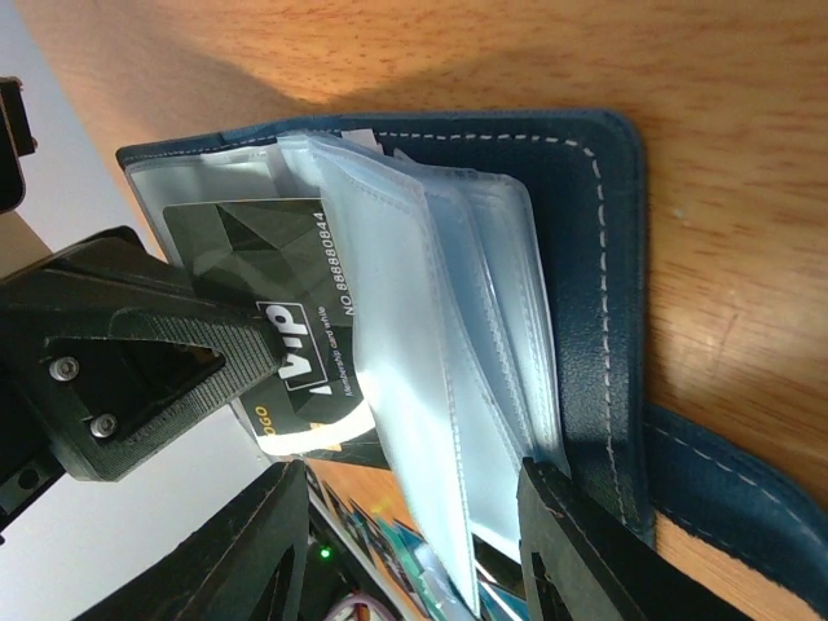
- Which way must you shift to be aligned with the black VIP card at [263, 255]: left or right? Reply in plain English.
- The answer is left.
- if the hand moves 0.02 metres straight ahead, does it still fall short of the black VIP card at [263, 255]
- yes
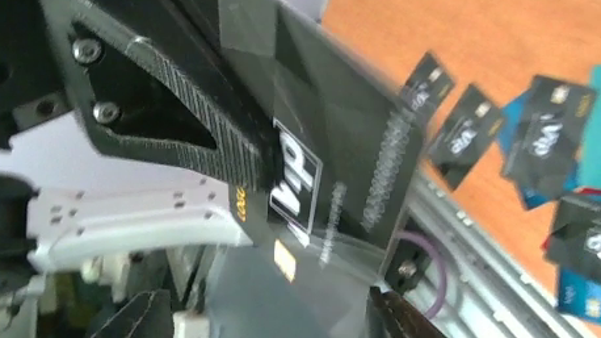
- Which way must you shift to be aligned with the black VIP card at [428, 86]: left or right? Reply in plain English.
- The answer is right.
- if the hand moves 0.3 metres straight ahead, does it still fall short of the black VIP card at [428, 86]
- yes
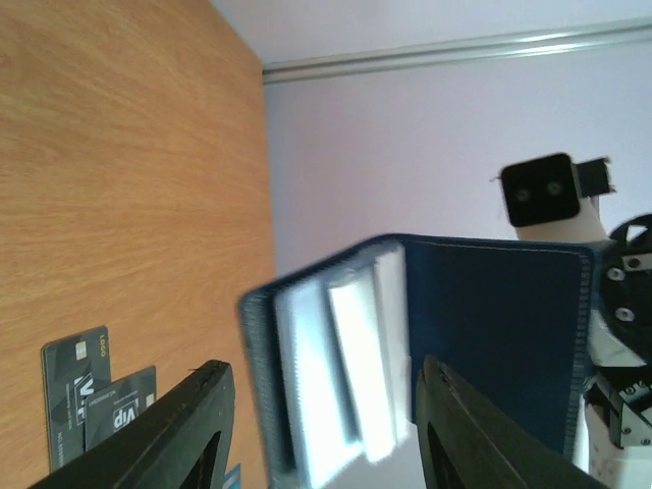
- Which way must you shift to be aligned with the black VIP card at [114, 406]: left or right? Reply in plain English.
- The answer is left.
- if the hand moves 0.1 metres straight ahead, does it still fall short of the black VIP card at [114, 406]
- yes
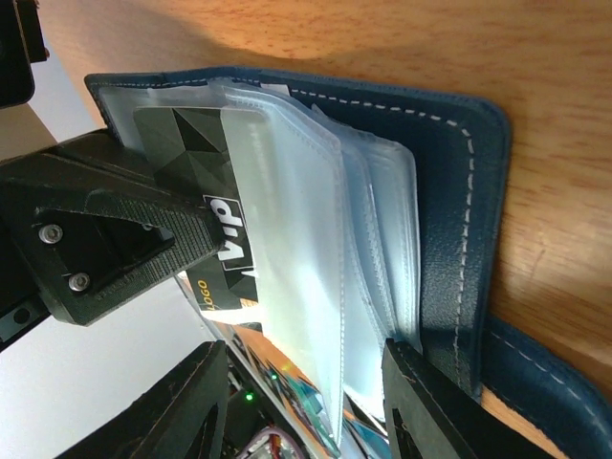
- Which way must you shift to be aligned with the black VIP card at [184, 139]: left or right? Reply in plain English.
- The answer is left.
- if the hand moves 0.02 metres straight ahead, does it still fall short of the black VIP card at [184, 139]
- yes
